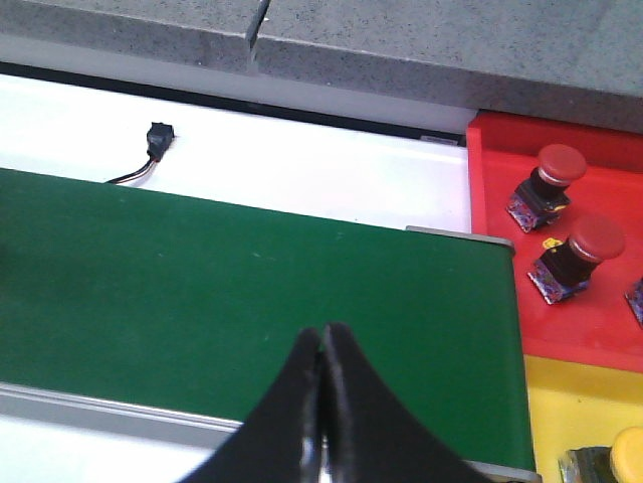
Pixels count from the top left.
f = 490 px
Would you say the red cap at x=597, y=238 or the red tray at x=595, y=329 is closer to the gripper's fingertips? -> red cap
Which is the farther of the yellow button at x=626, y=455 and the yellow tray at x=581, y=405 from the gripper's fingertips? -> yellow tray
